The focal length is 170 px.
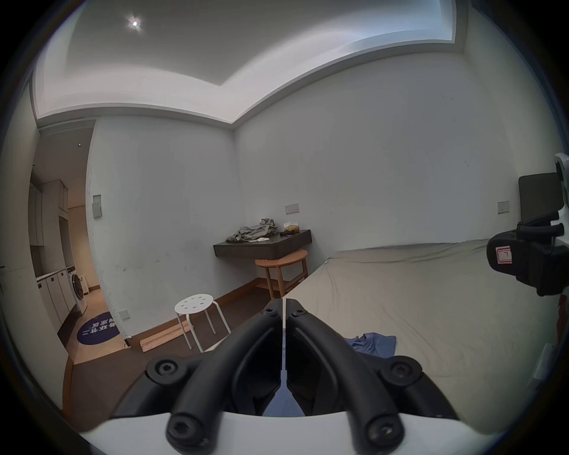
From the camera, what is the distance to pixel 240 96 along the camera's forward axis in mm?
1756

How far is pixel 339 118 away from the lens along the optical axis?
136.0 centimetres

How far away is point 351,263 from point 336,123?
4.263 ft

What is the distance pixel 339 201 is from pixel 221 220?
1387 mm

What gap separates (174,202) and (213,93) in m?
1.467

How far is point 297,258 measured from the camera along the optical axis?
49.34 inches

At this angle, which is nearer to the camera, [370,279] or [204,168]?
[370,279]

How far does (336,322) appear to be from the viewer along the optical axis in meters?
0.584

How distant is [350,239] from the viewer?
1.530 metres

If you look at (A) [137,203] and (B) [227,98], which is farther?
(B) [227,98]

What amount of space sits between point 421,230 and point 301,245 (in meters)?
1.112

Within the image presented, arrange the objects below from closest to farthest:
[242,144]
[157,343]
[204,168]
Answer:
[157,343] → [204,168] → [242,144]

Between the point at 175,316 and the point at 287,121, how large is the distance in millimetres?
2485

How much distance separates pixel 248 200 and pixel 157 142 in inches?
54.90

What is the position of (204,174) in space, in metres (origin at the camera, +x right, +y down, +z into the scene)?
(-0.981, -0.649, 1.833)

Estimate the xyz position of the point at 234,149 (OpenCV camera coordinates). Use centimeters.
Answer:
(-73.6, -115.1, 222.9)

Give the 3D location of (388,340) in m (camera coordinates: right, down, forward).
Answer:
(0.329, 0.358, 0.389)

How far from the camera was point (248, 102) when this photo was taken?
1.841 metres

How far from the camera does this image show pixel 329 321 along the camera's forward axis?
23.74 inches

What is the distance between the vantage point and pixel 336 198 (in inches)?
60.95

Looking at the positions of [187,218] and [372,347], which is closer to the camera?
[372,347]

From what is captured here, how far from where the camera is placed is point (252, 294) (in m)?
2.111

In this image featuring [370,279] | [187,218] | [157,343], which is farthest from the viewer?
[187,218]
